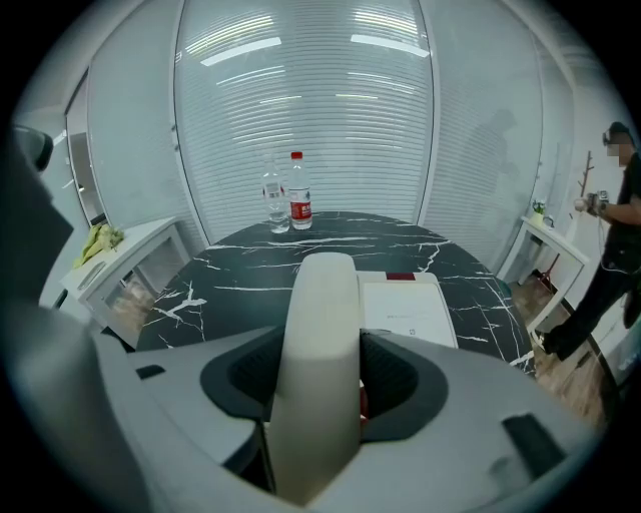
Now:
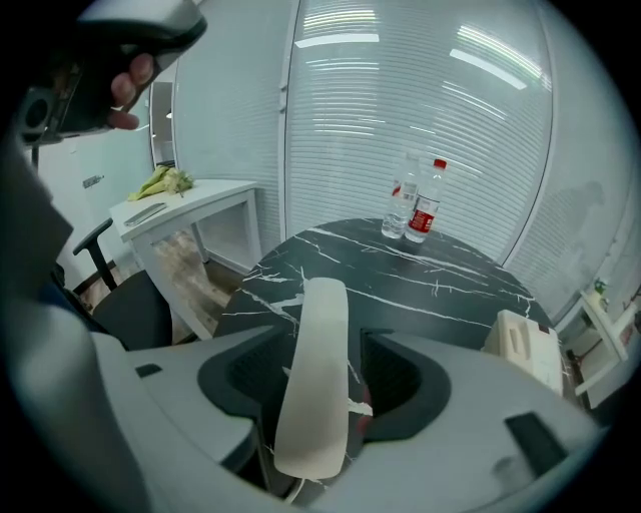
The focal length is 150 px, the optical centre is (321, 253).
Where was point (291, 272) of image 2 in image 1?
[184, 286]
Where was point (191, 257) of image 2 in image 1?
[148, 304]
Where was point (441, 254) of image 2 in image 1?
[325, 233]
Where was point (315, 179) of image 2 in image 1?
[221, 199]
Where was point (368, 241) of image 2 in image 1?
[253, 243]
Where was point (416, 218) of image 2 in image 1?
[293, 210]
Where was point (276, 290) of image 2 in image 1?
[173, 301]
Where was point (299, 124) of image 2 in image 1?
[194, 155]
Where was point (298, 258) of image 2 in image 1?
[192, 274]
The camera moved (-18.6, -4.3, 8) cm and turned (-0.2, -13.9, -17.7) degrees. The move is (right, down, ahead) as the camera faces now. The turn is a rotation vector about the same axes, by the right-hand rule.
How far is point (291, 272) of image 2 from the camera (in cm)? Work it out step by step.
Match in image 1: (184, 286)
Lens distortion: too large to triangulate
Depth ≈ 24.4 cm
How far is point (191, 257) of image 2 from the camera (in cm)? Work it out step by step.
Match in image 1: (148, 304)
Lens distortion: too large to triangulate
Depth ≈ 131.2 cm
